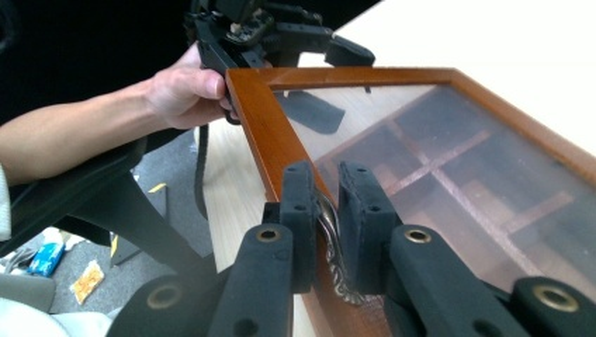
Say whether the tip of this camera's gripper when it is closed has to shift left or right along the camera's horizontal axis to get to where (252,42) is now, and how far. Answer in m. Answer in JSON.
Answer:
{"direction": "left", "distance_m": 0.044}

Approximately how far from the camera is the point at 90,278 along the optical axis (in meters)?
1.615

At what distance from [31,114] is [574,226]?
1.709 ft

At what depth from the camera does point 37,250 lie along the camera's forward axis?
1.924m

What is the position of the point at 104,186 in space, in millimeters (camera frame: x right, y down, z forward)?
(-246, 23, 387)

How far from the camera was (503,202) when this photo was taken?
0.176 meters

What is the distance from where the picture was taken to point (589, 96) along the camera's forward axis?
0.857 ft

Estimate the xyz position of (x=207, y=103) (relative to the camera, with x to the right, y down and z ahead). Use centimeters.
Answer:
(-8.9, -6.4, 30.2)

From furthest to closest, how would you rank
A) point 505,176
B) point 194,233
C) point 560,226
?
point 194,233
point 505,176
point 560,226

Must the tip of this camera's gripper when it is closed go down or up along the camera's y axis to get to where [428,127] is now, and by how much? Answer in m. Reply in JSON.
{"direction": "up", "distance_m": 0.035}

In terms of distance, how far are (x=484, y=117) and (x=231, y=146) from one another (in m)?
0.315

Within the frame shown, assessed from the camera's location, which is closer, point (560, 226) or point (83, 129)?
point (560, 226)

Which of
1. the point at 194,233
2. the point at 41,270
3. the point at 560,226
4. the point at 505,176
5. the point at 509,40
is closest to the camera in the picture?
the point at 560,226

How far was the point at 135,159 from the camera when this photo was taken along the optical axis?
1.258ft

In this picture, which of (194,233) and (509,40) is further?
(194,233)

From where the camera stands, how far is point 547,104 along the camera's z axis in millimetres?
273

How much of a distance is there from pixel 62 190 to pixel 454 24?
0.527m

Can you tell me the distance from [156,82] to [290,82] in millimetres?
143

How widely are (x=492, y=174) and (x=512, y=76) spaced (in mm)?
176

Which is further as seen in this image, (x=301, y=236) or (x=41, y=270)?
(x=41, y=270)

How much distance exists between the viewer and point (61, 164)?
372mm

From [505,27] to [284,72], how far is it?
292mm

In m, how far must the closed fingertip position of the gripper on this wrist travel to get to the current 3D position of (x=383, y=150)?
0.088

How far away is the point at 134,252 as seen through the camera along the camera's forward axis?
1567mm

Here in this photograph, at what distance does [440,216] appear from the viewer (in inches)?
6.32

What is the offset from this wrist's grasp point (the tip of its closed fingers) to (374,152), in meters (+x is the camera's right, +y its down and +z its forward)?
(0.037, -0.016, 0.071)

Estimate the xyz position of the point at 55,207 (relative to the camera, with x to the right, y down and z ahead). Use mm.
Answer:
(-299, 48, 374)
